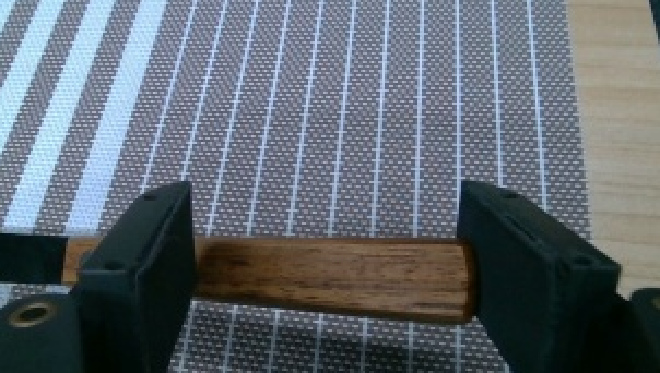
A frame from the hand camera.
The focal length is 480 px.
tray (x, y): Not found.
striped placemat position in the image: (350,86)
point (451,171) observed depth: 15.7 cm.
